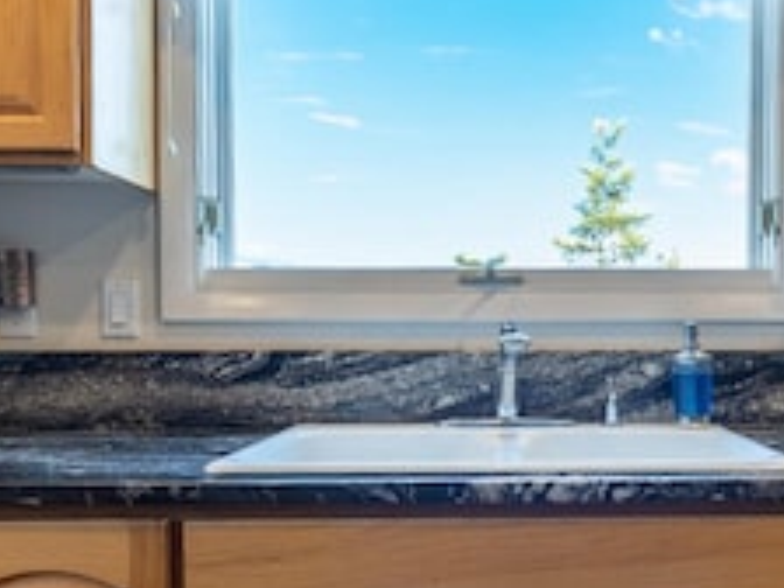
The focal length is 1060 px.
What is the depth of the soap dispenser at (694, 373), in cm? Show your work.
Edge pixels: (691, 323), (691, 424)
Real span ~ 18.5 cm
Span in the image = 424 - 323 = 101 px
Depth = focal length * real span / span in the image = 1060 * 18.5 / 101 = 194.2 cm
